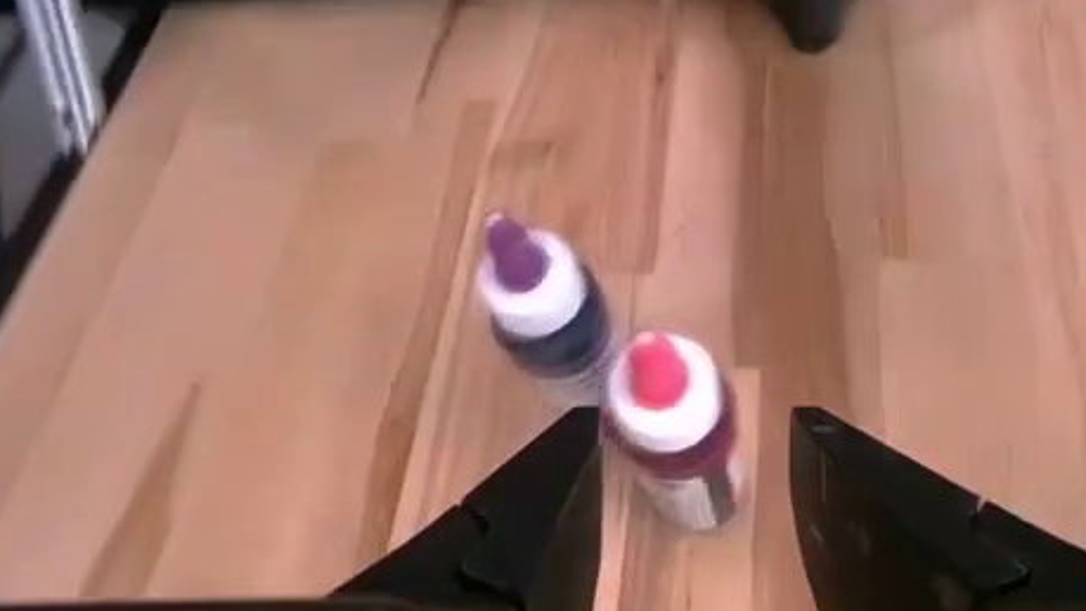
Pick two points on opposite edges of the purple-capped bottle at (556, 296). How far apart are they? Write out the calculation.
Physical size ≈ 3.4 cm
Opposite edges: (501, 346), (588, 269)
Apparent size = √((588 − 501)² + (346 − 269)²) = 116 px
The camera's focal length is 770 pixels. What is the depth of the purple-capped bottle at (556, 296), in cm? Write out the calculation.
Distance = focal length × physical size ÷ apparent size = 770 × 3.4 ÷ 116 = 22.6 cm
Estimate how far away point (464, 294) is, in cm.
32.2
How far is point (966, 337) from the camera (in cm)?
28.0
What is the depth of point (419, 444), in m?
0.29
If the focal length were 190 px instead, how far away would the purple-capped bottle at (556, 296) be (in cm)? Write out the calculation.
Distance = focal length × physical size ÷ apparent size = 190 × 3.4 ÷ 116 = 5.6 cm
